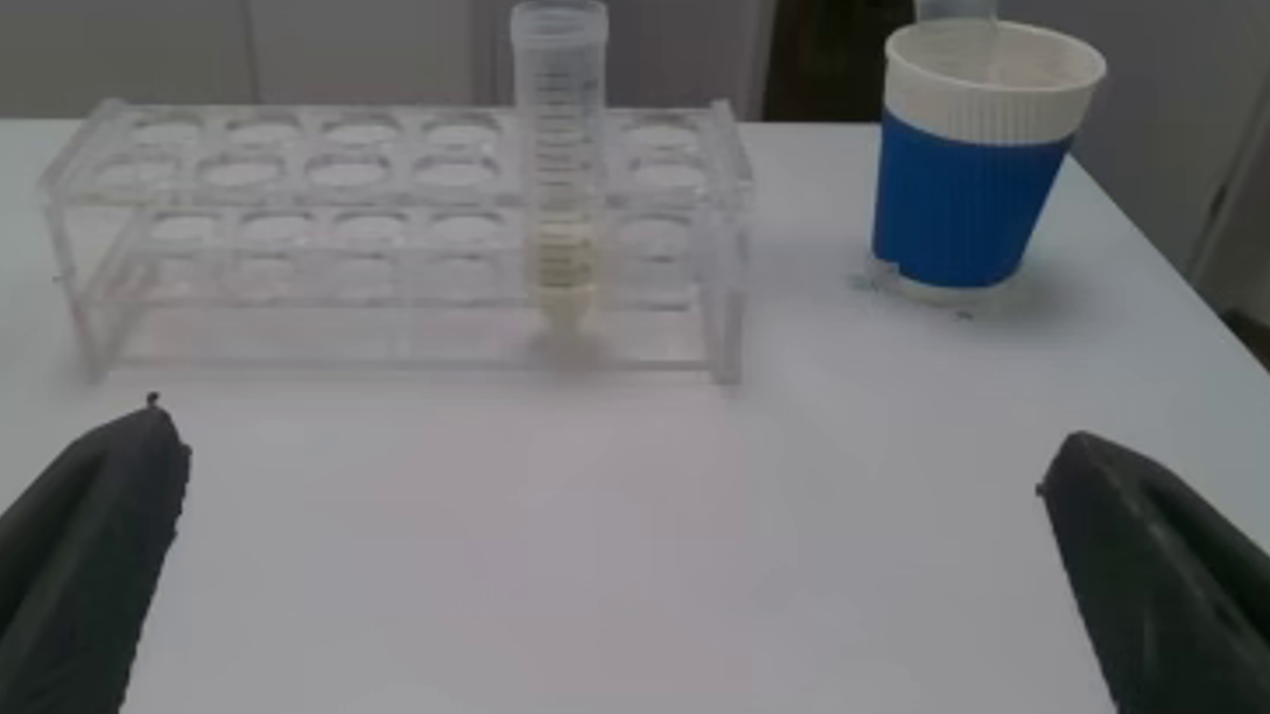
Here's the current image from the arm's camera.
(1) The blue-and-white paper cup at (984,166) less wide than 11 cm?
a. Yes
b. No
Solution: a
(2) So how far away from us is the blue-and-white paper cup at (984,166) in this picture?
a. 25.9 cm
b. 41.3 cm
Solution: b
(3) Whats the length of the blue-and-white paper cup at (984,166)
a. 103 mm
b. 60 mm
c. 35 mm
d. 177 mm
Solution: a
